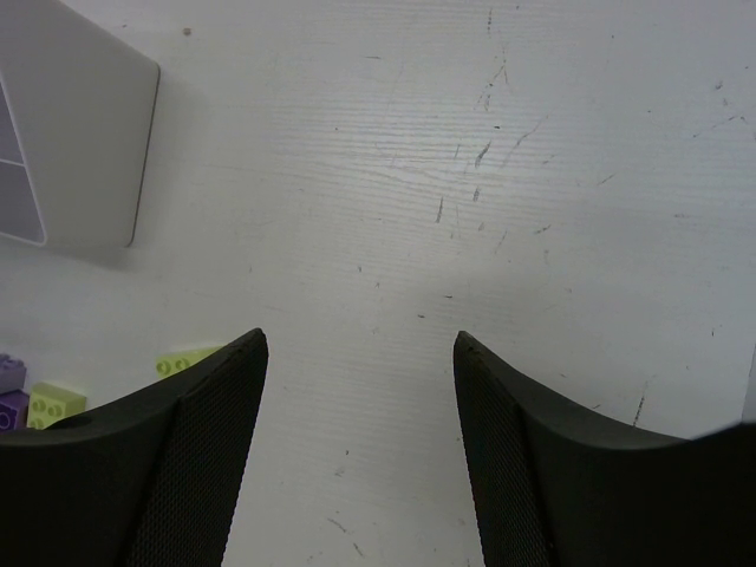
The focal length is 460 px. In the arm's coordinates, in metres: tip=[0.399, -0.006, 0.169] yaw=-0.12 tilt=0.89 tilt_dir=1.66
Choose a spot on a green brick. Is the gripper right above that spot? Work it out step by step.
Green brick: pixel (53, 404)
Where the gripper would land: (428, 311)
Offset right in the image ≈ -0.292 m
Offset up in the image ≈ -0.081 m
Image right, in the arm's axes = (cos(yaw), sin(yaw)) = (cos(-0.12), sin(-0.12)) = (0.993, -0.120)
Image up, in the arm's axes = (-sin(yaw), cos(yaw)) = (0.120, 0.993)
Move = offset right × image right + offset up × image up = -0.292 × (0.993, -0.120) + (-0.081) × (0.120, 0.993) = (-0.300, -0.045) m
Target = tip + move = (0.399, -0.006) + (-0.300, -0.045) = (0.099, -0.051) m
Distance to move = √((-0.300)² + (-0.045)²) = 0.303 m
Lined up (within 0.02 m)? 0.303 ≥ 0.02, so no
